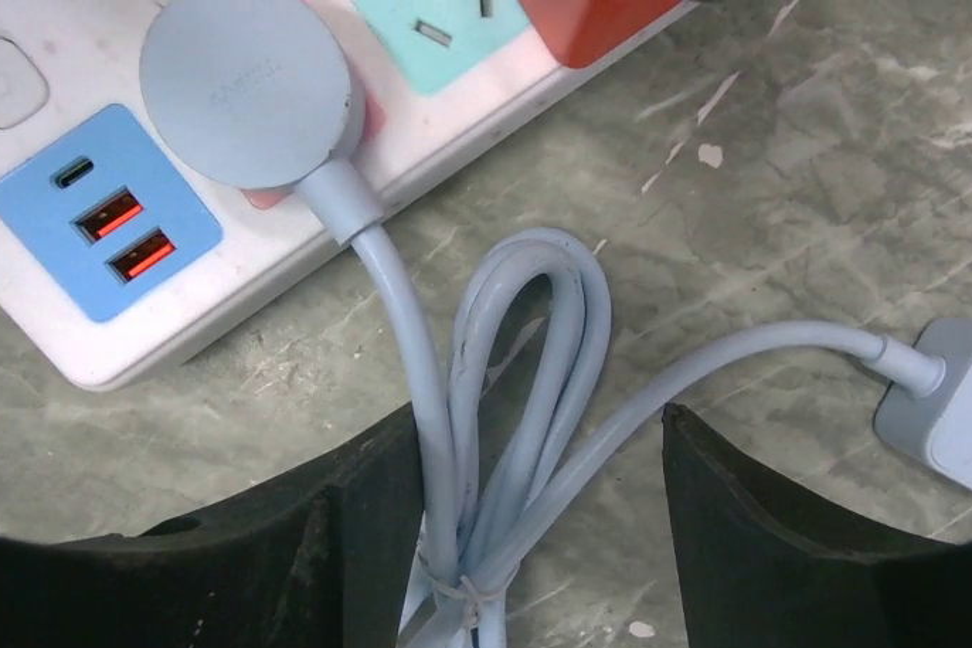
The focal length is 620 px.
After trading the spots of the long white power strip at (122, 297) and the red cube adapter at (585, 27), which way would the red cube adapter at (585, 27) have moved in the picture, right or left?
A: left
B: right
A
Suppose the red cube adapter at (585, 27) leans over sideways onto the long white power strip at (122, 297). Which side of the red cube adapter at (585, 27) should be propped, left or right, camera's view?
A: right
B: left
B
